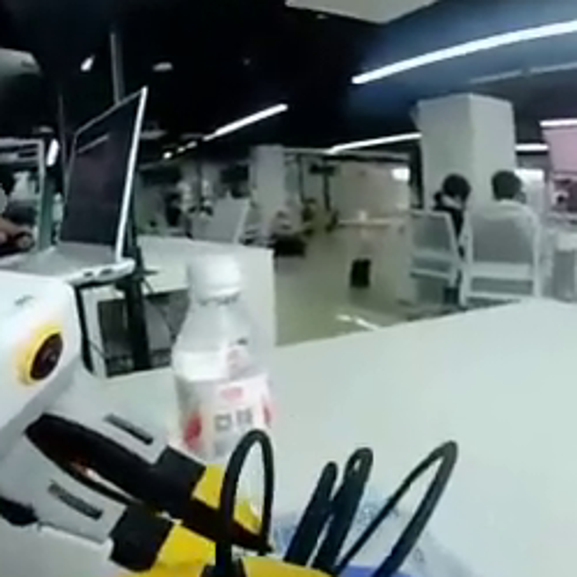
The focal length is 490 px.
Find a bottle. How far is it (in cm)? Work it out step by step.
Position in the image: (223, 383)
Edge pixels: (172, 362), (254, 351)
Span in the image = √((254 − 172)² + (362 − 351)²) = 83 px
Real span ≈ 5.0 cm
Distance = focal length × real span ÷ span in the image = 490 × 5.0 ÷ 83 = 29.5 cm
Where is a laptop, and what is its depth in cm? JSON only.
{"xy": [103, 172], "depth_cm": 70.0}
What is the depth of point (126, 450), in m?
0.223
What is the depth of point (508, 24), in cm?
299.8
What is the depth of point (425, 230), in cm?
338.7
